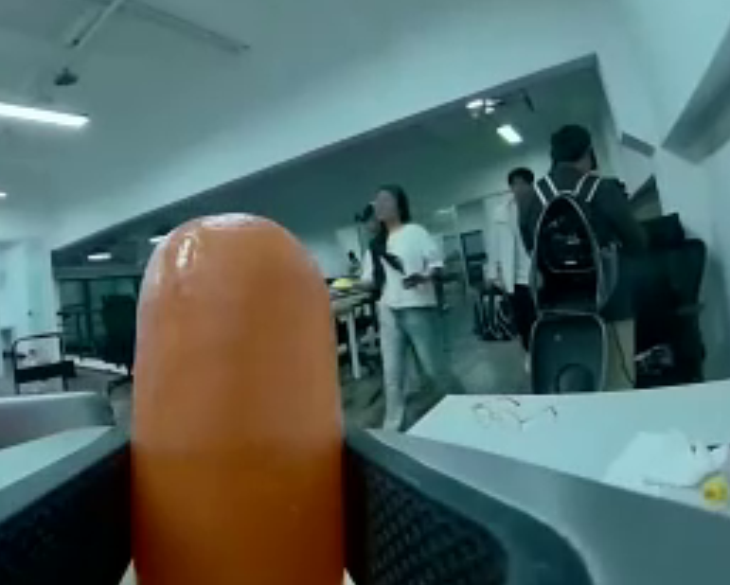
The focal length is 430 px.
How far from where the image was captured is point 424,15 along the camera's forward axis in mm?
2618

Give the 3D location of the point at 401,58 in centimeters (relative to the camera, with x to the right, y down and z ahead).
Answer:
(32.0, -158.2, 273.9)

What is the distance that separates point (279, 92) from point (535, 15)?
200.4 cm

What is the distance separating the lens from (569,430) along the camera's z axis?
822 millimetres

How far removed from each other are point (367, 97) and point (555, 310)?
2.011 meters

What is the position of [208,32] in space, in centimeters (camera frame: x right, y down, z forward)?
(-118.7, -210.8, 291.0)

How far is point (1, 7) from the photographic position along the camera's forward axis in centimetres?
197.2

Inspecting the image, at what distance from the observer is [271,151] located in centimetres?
335.7

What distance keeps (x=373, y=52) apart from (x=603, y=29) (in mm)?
1511

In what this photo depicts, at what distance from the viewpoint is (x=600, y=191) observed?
1589 millimetres

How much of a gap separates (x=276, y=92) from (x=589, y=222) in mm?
2671

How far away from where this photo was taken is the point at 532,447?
79.0cm

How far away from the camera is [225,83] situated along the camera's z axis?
137.70 inches

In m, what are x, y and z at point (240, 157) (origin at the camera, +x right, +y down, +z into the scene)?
(-1.065, -1.175, 3.519)

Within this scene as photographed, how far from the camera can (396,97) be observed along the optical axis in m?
2.807

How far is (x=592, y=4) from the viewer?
2157mm
